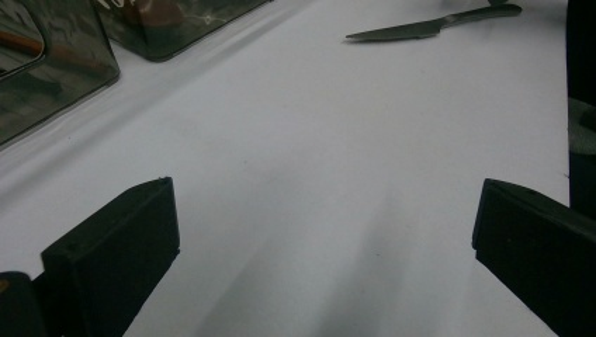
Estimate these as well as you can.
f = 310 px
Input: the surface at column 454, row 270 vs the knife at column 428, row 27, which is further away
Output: knife at column 428, row 27
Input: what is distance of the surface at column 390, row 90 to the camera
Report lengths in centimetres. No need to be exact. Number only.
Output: 22
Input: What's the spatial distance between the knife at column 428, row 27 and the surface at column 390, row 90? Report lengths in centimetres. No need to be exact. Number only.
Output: 11
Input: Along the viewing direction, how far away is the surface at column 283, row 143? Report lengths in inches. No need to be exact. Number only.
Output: 7
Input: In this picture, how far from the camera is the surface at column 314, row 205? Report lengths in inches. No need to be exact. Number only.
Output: 6
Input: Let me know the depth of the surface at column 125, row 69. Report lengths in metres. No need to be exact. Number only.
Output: 0.20
